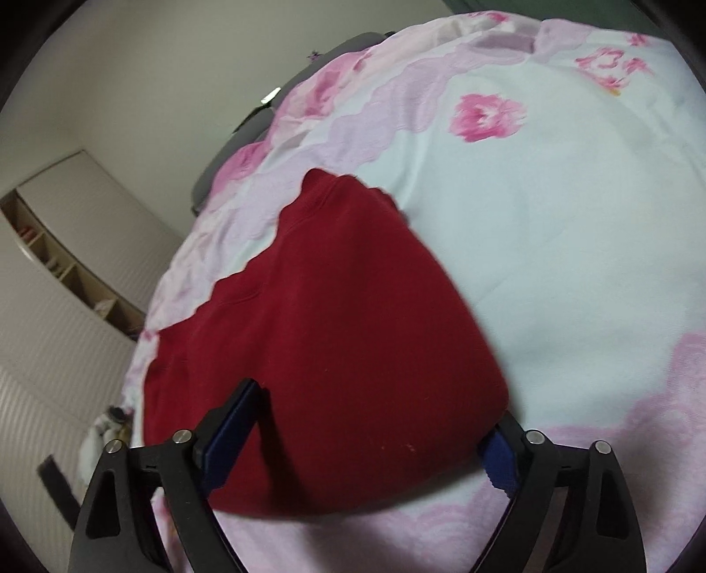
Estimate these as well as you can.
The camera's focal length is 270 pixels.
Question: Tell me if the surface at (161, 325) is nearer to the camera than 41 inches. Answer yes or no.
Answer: Yes

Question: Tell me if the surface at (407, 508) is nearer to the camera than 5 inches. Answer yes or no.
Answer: Yes

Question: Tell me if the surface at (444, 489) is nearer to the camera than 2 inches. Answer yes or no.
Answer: No

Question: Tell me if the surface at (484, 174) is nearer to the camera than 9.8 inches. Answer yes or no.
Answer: Yes

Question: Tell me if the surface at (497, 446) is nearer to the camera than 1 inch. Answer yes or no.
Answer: No

